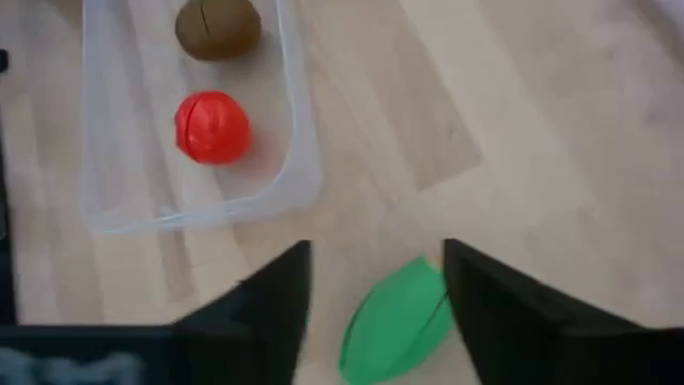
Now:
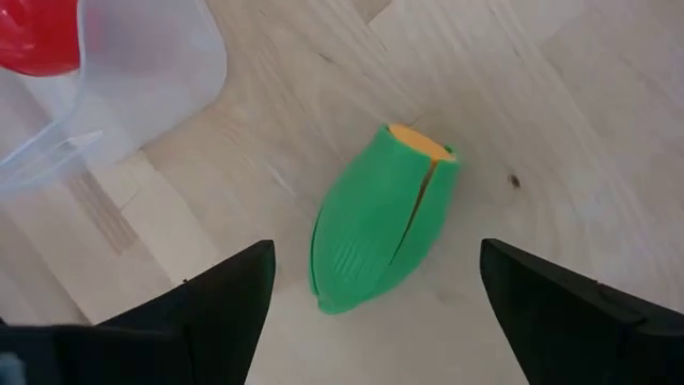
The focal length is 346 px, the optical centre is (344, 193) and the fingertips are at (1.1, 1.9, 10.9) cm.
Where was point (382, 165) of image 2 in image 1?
[416, 279]
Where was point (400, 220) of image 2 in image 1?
[421, 318]
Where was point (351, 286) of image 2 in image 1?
[374, 361]
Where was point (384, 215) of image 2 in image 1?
[411, 313]
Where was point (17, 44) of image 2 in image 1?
[202, 142]
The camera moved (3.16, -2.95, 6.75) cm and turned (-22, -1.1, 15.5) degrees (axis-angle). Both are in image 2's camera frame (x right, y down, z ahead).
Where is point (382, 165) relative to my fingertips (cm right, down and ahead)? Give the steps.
In image 1: (416, 279)
Lens distortion: small
With the camera's turn undone = (416, 279) rotated by (22, 1.1, -15.5) degrees = (425, 123)
Parallax in x = 425 − 382 = 43 px
Pixels from centre = 425 − 344 = 81 px
Depth = (focal length × move right − pixels from centre × move ahead) / parallax = (346 × 3.16 − 81 × 6.75) / 43 = (1093.36 − 546.75) / 43 = 546.61 / 43 = 12.7 cm
Right of the camera = (x − centre x) × depth / focal length = (382 − 344) × 12.7 / 346 = 1.4 cm
Down from the camera = (y − centre y) × depth / focal length = (165 − 193) × 12.7 / 346 = -1.0 cm
Offset = (right, down, depth) − fingertips = (1.4, -1.0, 12.7) − (1.1, 1.9, 10.9) = (0.3, -2.9, 1.8) cm
Between the fingers? no
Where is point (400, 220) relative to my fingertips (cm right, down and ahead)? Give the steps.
In image 1: (421, 318)
Lens distortion: small
With the camera's turn undone = (421, 318) rotated by (22, 1.1, -15.5) degrees = (436, 157)
Parallax in y = 157 − 220 = -63 px
Pixels from centre = 157 − 193 = -36 px
Depth = (focal length × move down − pixels from centre × move ahead) / parallax = (346 × (-2.95) − (-36) × 6.75) / (-63) = (-1020.7 − (-243)) / (-63) = -777.7 / (-63) = 12.3 cm
Right of the camera = (x − centre x) × depth / focal length = (400 − 344) × 12.3 / 346 = 2.0 cm
Down from the camera = (y − centre y) × depth / focal length = (220 − 193) × 12.3 / 346 = 1.0 cm
Offset = (right, down, depth) − fingertips = (2.0, 1.0, 12.3) − (1.1, 1.9, 10.9) = (0.9, -0.9, 1.4) cm
Between the fingers? no
